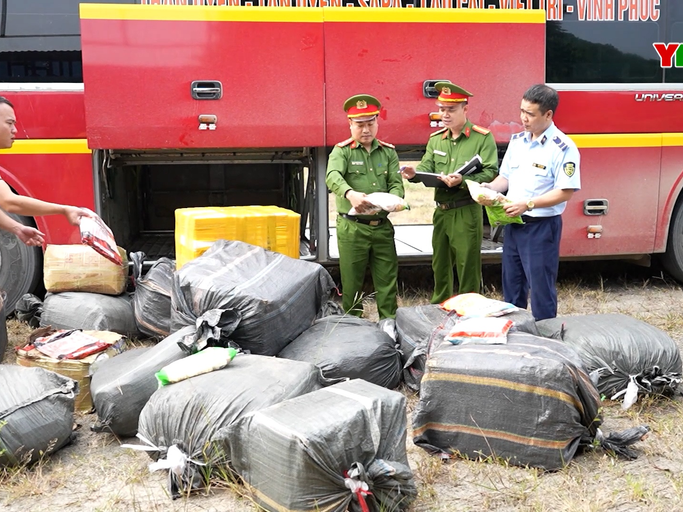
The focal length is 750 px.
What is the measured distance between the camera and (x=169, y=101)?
5030mm

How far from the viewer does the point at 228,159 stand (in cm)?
554

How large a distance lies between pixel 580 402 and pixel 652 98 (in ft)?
11.7

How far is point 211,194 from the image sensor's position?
23.0ft

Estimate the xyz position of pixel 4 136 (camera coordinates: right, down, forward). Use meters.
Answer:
(-1.68, -0.59, 3.70)

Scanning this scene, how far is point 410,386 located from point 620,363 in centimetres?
107

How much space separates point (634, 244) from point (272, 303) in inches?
138

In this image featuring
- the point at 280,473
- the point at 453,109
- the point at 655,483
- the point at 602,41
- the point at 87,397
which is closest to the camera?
the point at 280,473

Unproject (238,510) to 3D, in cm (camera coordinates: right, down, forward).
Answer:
(-38, 95, 280)

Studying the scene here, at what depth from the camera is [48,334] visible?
448cm

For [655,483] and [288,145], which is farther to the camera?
[288,145]

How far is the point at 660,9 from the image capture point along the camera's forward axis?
5.73 m

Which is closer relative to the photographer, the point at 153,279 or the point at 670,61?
the point at 153,279

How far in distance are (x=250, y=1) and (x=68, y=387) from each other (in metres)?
2.97

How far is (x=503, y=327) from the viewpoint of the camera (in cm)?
339

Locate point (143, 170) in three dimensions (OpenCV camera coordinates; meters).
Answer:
(-1.82, -0.79, 6.88)

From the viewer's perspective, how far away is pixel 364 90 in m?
5.25

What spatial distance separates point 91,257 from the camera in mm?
4969

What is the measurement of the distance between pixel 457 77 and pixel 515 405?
2.98 metres

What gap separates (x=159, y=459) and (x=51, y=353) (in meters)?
1.15

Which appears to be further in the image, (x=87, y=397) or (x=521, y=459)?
(x=87, y=397)

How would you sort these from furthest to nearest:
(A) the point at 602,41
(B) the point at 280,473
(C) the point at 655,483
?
(A) the point at 602,41 > (C) the point at 655,483 > (B) the point at 280,473

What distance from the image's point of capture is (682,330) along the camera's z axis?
17.2 ft
